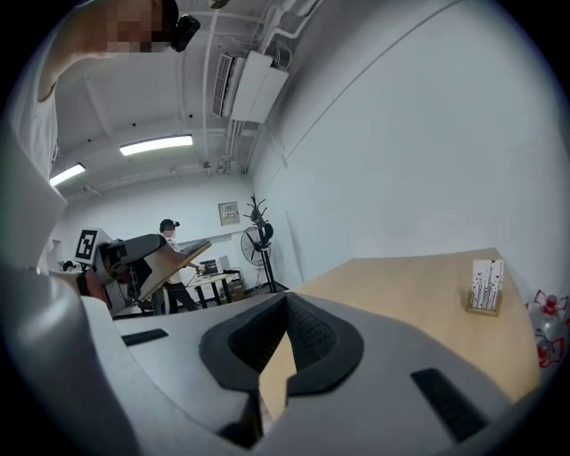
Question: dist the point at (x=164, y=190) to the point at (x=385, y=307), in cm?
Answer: ~420.0 cm

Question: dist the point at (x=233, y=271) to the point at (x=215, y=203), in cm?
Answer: ~191.6 cm

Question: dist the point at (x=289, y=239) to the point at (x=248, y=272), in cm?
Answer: ~164.7 cm

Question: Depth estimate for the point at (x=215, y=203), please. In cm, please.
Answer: ~305.3 cm

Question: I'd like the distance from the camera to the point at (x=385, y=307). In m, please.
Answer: ~0.366 m

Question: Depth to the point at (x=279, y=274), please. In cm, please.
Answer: ~289.7 cm

